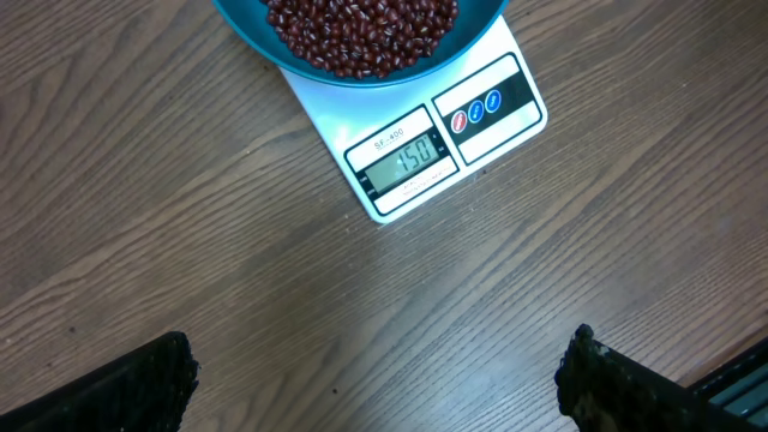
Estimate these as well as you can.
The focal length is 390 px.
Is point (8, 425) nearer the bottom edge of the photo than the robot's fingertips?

yes

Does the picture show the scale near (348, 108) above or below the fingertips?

above

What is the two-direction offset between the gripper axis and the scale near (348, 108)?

left 2.5 cm, up 2.0 cm

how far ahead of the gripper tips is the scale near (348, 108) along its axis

20.7 cm

